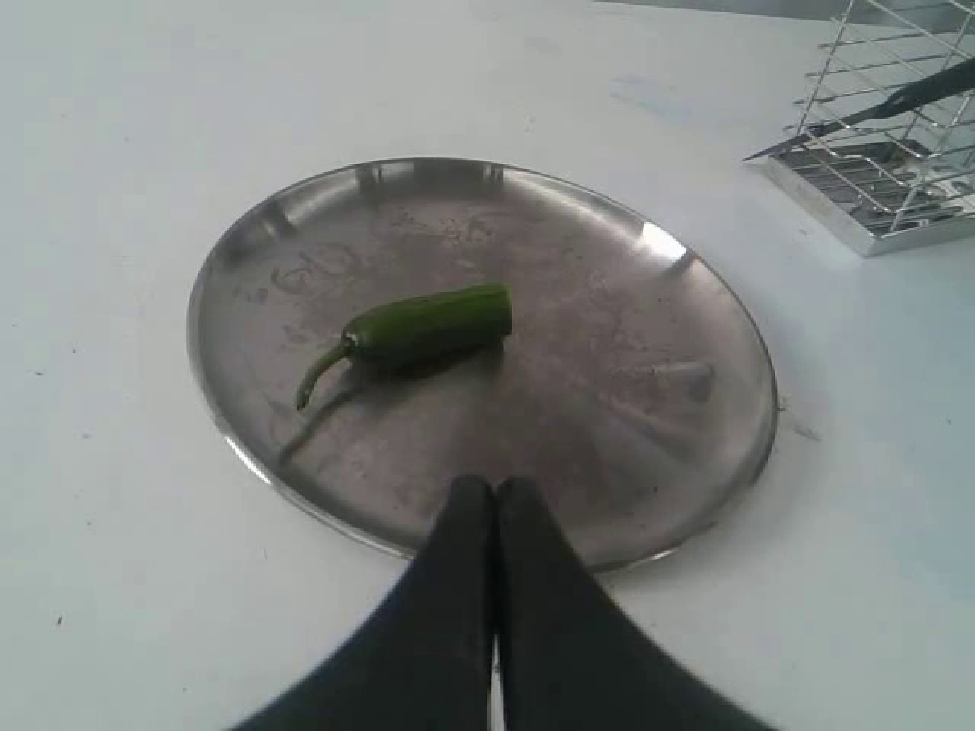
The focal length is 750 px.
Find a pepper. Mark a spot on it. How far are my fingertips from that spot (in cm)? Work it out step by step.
Where the fingertips would meet: pixel (496, 531), depth ≈ 12.0 cm
Pepper: pixel (428, 323), depth ≈ 31.3 cm
Forward = object depth - fingertip depth = 31.3 - 12.0 = 19.3 cm
Right of the fingertips ≈ -2.5 cm
Down from the fingertips ≈ -3.5 cm
Distance = √(forward² + right² + down²) = √(19.3² + (-2.5)² + (-3.5)²) = 19.8 cm
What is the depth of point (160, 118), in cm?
43.4
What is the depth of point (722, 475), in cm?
30.4
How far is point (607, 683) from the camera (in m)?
0.065
